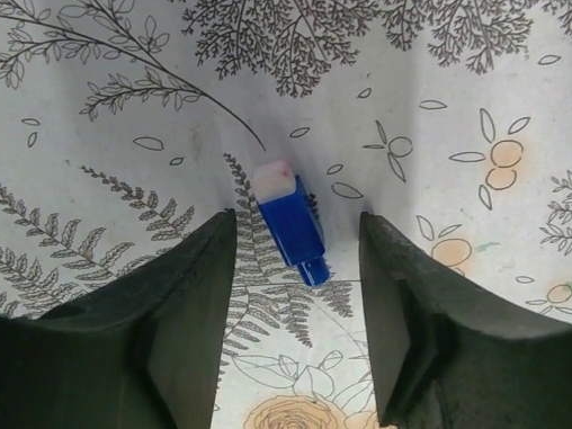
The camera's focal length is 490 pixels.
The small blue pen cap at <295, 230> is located 0.4 cm from the end effector's fingertips.
